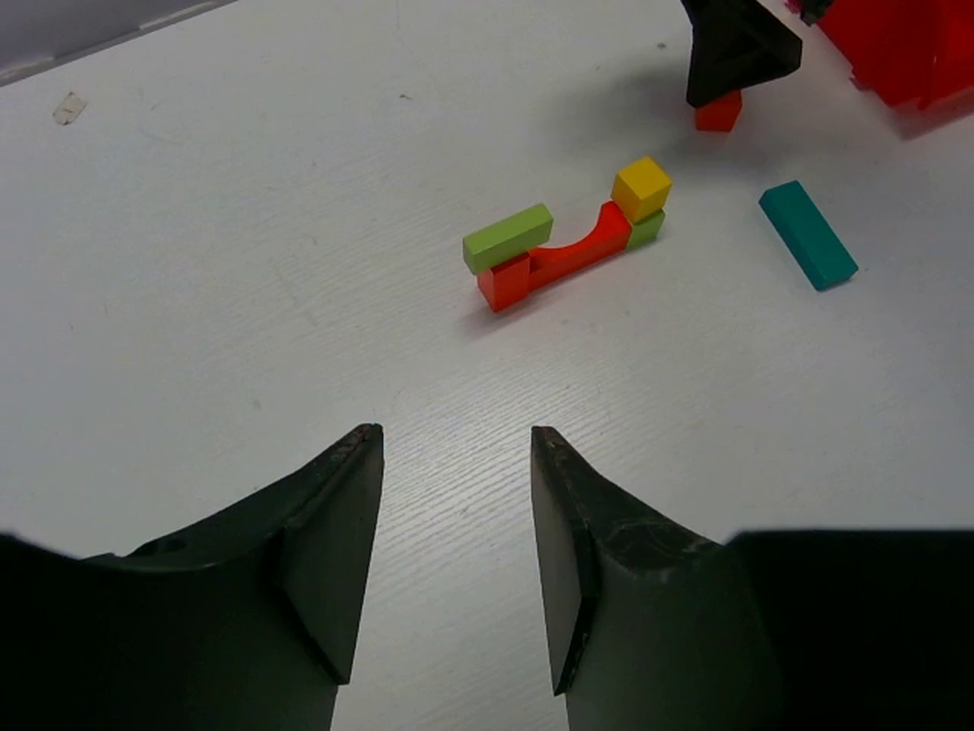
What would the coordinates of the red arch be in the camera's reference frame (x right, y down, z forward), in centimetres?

(5.7, -7.2, 37.5)

